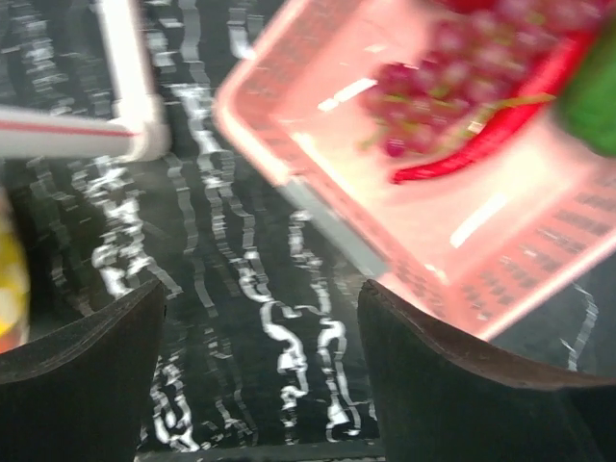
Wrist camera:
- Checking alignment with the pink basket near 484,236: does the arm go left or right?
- The side of the gripper that the pink basket near 484,236 is on is the right.
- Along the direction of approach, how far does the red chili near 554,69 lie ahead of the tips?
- Looking down the gripper's axis, the fingertips are behind the red chili near 554,69 by 0.146 metres.
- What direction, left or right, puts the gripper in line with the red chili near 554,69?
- Relative to my fingers, the red chili near 554,69 is on my right.
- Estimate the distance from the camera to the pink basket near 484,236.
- Along the camera's viewing axis, the pink basket near 484,236 is 0.295 metres out.
